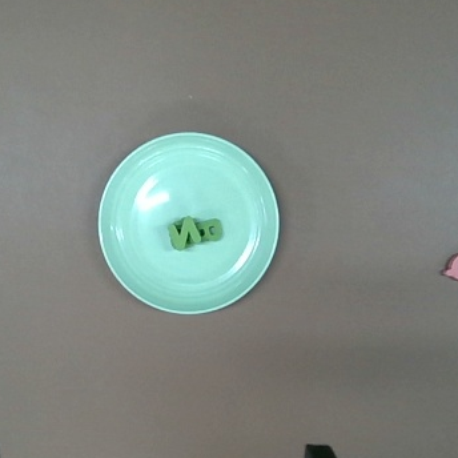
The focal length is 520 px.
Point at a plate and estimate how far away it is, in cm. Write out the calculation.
Pixel: (181, 176)
Opposite edges: (189, 133), (189, 313)
Size in pixels = 313 - 133 = 180 px
Physical size ≈ 20.0 cm
Distance from the camera = focal length · physical size / size in pixels = 520 · 20.0 / 180 = 57.8 cm
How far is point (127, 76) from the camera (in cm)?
58.2
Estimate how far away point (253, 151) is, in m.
0.585
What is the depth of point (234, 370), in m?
0.614
